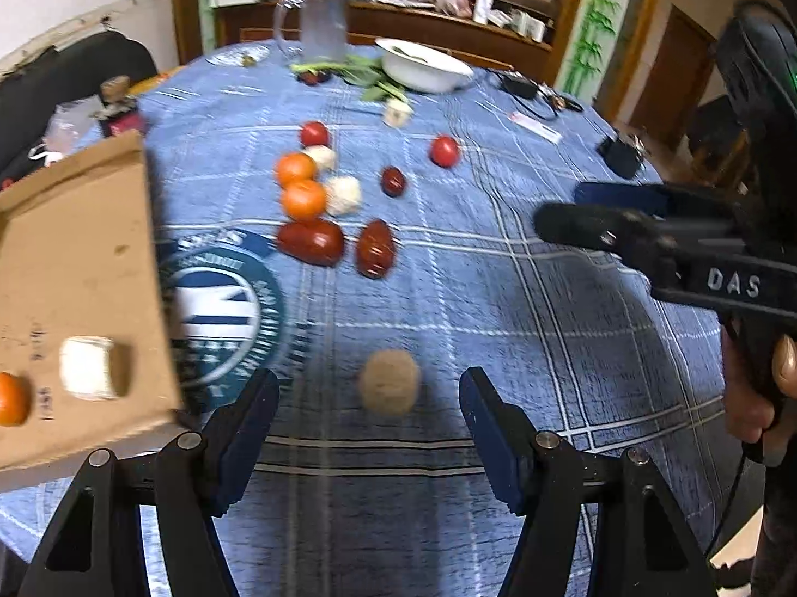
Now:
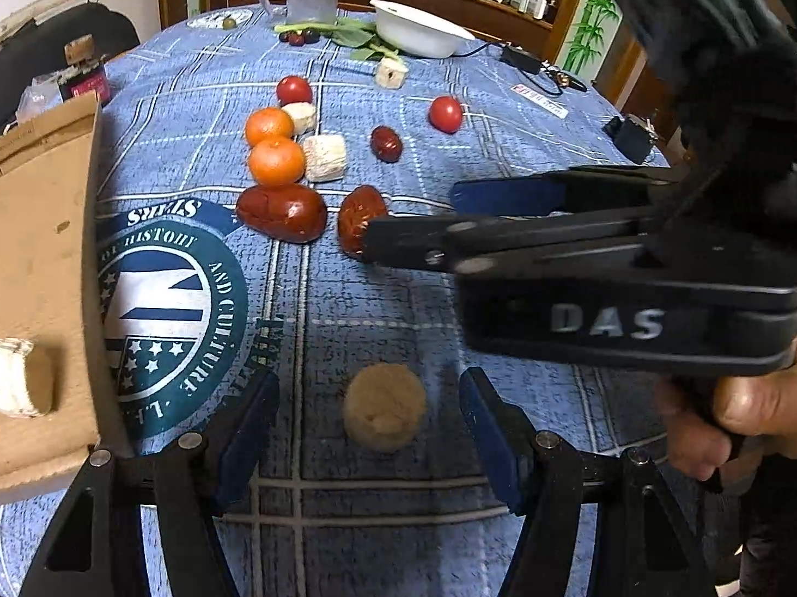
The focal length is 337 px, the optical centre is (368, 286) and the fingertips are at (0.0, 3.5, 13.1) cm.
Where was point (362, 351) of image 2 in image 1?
[374, 346]
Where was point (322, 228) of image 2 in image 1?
[341, 253]
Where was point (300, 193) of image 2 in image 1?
[325, 227]
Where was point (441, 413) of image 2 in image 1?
[435, 392]
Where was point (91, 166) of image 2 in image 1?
[146, 199]
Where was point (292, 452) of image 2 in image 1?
[320, 420]
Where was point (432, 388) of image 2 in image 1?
[428, 373]
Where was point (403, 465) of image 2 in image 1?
[405, 430]
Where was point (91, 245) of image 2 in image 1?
[154, 265]
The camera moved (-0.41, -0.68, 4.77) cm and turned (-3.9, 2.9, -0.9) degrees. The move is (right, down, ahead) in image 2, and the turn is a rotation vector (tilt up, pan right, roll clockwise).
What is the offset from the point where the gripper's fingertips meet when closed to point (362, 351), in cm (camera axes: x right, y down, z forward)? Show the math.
Match in image 1: (374, 346)
Lens distortion: small
With the camera's turn undone = (374, 346) rotated by (3.9, -2.9, 0.9) degrees = (356, 323)
Shift in y = 323 - 351 = -28 px
Pixels from centre = 323 - 286 = 37 px
Depth = (focal length * move down - pixels from centre * move ahead) / shift = (337 * (-0.68) - 37 * 4.77) / (-28) = (-229.16 - 176.49) / (-28) = -405.65 / (-28) = 14.5 cm
Right of the camera = (x - centre x) * depth / focal length = (362 - 368) * 14.5 / 337 = -0.3 cm
Down from the camera = (y - centre y) * depth / focal length = (351 - 286) * 14.5 / 337 = 2.8 cm
Offset = (right, down, depth) - fingertips = (-0.3, 2.8, 14.5) - (0.0, 3.5, 13.1) = (-0.3, -0.7, 1.4) cm
Between the fingers? no
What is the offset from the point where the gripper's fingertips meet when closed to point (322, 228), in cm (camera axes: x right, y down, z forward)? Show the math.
Match in image 1: (341, 253)
Lens distortion: small
With the camera's turn undone = (341, 253) rotated by (3.9, -2.9, 0.9) degrees = (324, 229)
Shift in x = 324 - 322 = 2 px, too small to triangulate
Estimated depth ≈ 16.2 cm
Right of the camera = (x - centre x) * depth / focal length = (322 - 368) * 16.2 / 337 = -2.2 cm
Down from the camera = (y - centre y) * depth / focal length = (228 - 286) * 16.2 / 337 = -2.8 cm
Offset = (right, down, depth) - fingertips = (-2.2, -2.8, 16.2) - (0.0, 3.5, 13.1) = (-2.2, -6.3, 3.1) cm
Between the fingers? no
